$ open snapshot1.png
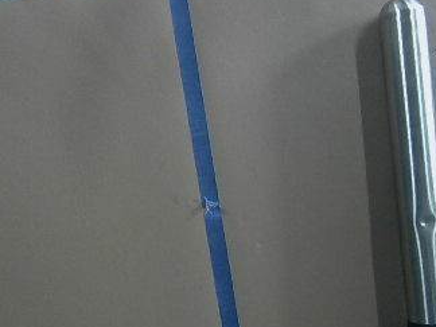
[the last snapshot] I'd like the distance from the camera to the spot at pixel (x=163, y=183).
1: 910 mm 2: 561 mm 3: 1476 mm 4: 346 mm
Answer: 4: 346 mm
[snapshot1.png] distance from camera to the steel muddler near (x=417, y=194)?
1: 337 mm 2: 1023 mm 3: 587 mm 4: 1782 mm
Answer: 1: 337 mm
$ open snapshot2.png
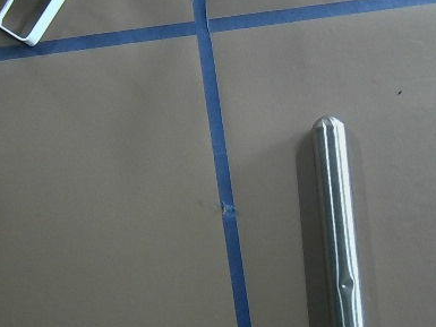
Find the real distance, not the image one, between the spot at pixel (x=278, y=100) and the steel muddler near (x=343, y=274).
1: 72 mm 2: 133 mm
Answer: 2: 133 mm
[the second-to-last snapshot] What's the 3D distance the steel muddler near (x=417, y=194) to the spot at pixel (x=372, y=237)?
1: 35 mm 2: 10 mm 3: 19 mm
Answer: 1: 35 mm
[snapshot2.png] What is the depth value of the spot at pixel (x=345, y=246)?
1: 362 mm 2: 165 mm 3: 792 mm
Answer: 1: 362 mm
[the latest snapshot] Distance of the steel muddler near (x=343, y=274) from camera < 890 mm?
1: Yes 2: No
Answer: 1: Yes
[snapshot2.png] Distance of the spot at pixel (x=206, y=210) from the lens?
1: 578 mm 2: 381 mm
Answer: 2: 381 mm
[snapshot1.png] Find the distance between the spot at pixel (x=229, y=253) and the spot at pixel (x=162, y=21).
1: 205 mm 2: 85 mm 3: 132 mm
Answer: 3: 132 mm
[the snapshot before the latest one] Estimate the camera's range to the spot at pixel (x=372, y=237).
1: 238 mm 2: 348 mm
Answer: 2: 348 mm
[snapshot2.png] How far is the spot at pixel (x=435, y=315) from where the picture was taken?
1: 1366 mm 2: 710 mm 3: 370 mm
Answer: 3: 370 mm
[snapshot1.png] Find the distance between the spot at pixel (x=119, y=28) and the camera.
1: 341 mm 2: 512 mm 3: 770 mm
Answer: 1: 341 mm
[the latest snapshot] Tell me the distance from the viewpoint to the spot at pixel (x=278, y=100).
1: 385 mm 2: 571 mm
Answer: 1: 385 mm
